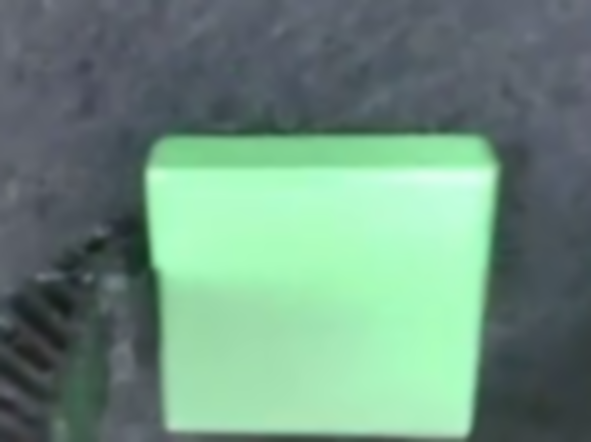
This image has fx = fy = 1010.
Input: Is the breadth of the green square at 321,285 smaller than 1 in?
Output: no
